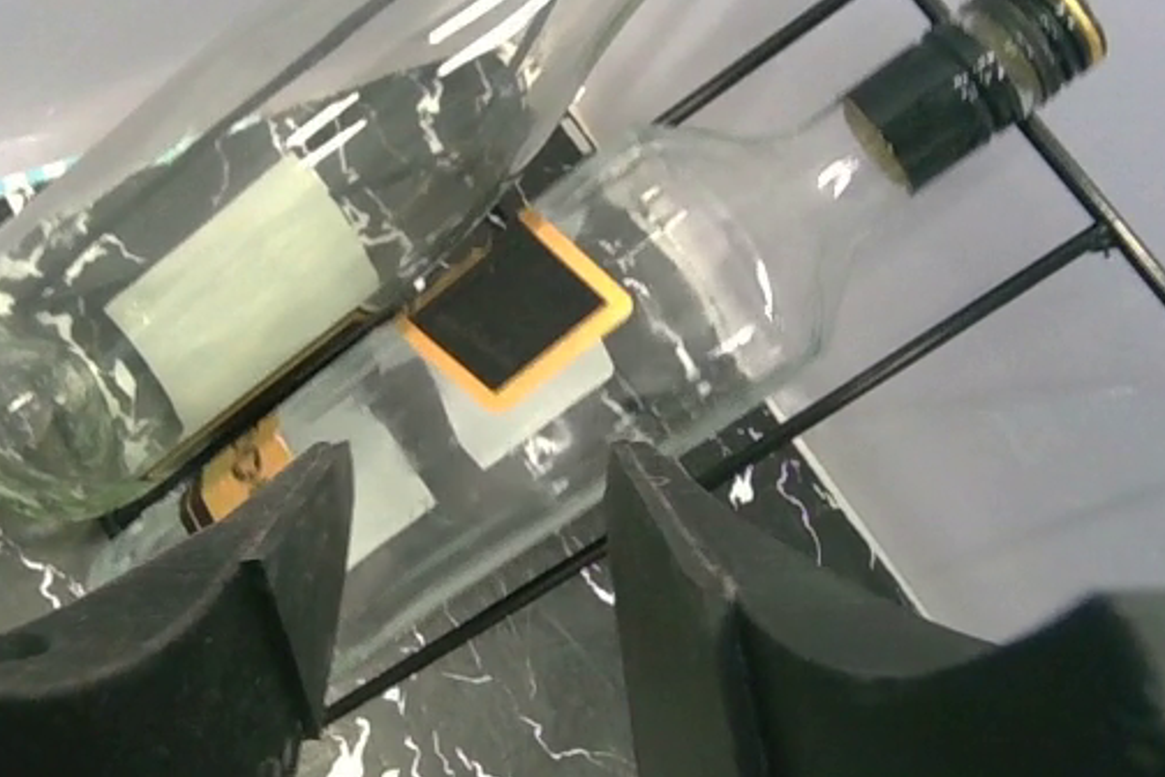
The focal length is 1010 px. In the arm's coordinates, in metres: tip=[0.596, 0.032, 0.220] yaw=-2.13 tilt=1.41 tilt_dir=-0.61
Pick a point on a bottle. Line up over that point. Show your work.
Bottle: at (68, 403)
Going straight down, the gripper lands at: (260, 695)
Gap right in the image ~ -0.067 m
Gap up in the image ~ 0.062 m
Image right, in the arm's axes = (cos(yaw), sin(yaw)) = (cos(-2.13), sin(-2.13)) = (-0.531, -0.848)
Image up, in the arm's axes = (-sin(yaw), cos(yaw)) = (0.848, -0.531)
Move = gap right * image right + gap up * image up = -0.067 * (-0.531, -0.848) + 0.062 * (0.848, -0.531) = (0.088, 0.024) m
Goal = tip + move = (0.596, 0.032) + (0.088, 0.024) = (0.684, 0.056) m
Distance to move = sqrt(0.088**2 + 0.024**2) = 0.091 m
Lined up before moving (within 0.02 m)? 0.091 >= 0.02, so no
